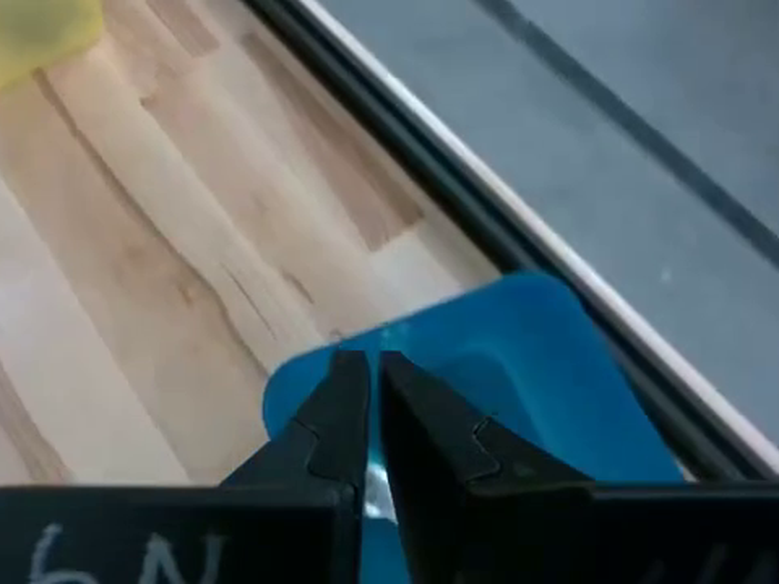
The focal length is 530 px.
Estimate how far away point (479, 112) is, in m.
1.39
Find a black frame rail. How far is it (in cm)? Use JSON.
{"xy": [716, 455], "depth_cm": 23.2}
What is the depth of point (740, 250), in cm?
126.0
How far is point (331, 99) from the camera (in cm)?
32.0
